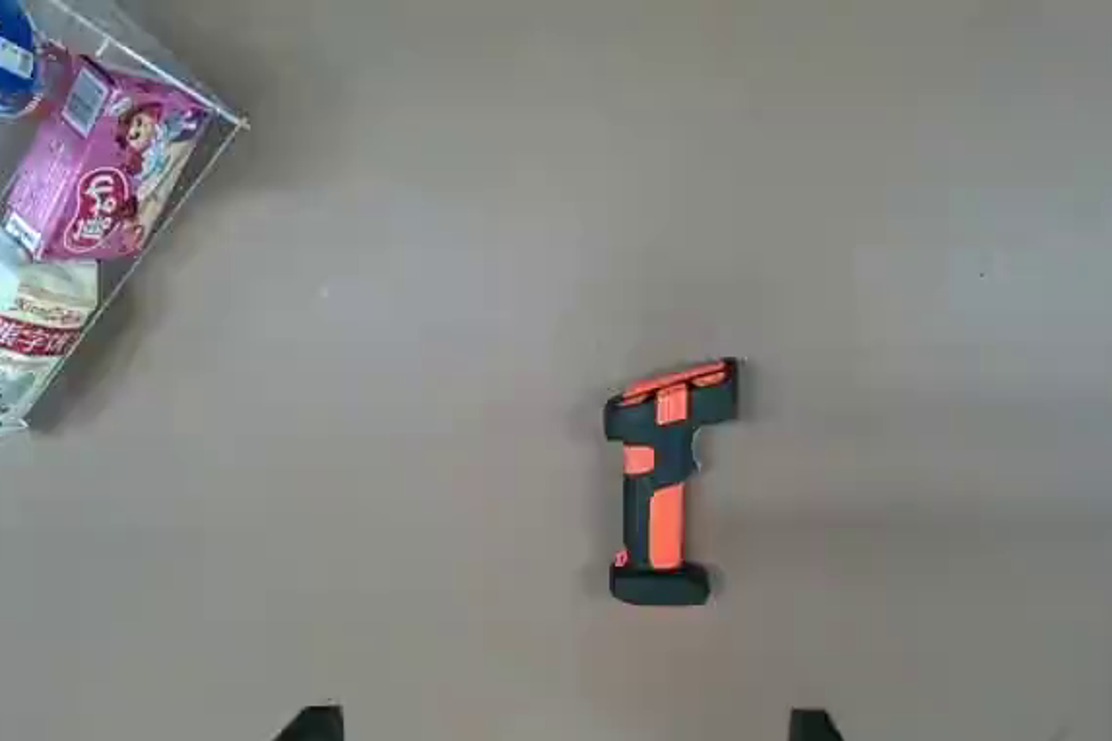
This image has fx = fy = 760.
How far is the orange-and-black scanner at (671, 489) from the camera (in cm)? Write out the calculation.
Actual size ≈ 18.6 cm
Opposite edges: (671, 371), (671, 606)
Apparent size = 606 − 371 = 235 px
Depth = focal length × actual size ÷ apparent size = 760 × 18.6 ÷ 235 = 60.2 cm
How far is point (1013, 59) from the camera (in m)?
0.547
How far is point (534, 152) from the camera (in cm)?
56.9
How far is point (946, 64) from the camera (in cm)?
54.9
